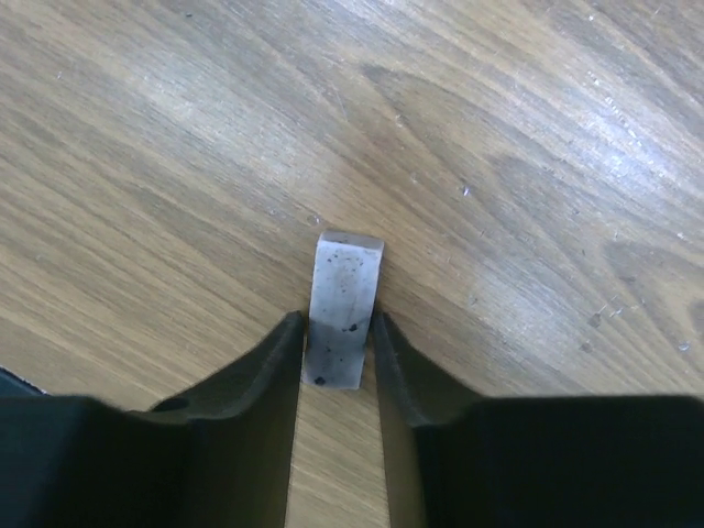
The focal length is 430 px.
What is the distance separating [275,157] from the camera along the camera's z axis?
0.135 meters

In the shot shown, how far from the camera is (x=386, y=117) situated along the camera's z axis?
126 mm

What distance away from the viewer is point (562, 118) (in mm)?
120

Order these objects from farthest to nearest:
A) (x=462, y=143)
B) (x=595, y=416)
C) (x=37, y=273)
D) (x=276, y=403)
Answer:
(x=37, y=273) → (x=462, y=143) → (x=276, y=403) → (x=595, y=416)

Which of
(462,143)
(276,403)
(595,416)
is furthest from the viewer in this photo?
(462,143)

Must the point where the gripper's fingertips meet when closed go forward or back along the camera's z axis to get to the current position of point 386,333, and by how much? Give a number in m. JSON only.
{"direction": "back", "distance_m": 0.028}

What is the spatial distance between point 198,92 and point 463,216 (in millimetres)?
90

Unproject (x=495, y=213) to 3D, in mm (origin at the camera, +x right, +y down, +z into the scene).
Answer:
(43, -16, 133)

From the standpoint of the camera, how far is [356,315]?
0.139 m

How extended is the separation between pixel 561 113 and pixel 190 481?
124mm

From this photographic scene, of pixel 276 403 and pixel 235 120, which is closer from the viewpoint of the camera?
pixel 276 403

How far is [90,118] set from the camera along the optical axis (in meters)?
0.138

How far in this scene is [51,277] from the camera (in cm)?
16.3

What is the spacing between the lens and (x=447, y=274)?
142mm

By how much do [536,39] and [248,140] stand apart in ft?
0.285

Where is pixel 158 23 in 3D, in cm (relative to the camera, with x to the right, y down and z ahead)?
(-5.7, -7.1, 12.5)

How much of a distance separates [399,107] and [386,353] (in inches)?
2.76

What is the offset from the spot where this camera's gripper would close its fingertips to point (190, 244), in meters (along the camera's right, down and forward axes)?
(-0.051, -0.027, 0.001)

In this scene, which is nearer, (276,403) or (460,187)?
(276,403)

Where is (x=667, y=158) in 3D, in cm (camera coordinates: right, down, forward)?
(8.8, -3.0, 12.1)

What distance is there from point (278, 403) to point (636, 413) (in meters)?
0.074

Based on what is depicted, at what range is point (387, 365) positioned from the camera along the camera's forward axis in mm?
102

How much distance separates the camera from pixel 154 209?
147mm

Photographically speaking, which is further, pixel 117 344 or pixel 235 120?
pixel 117 344

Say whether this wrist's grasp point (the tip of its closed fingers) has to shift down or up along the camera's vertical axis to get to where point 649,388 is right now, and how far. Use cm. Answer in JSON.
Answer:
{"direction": "down", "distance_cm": 2.3}

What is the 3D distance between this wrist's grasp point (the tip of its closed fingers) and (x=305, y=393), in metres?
0.037

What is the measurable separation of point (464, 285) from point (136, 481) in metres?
0.118
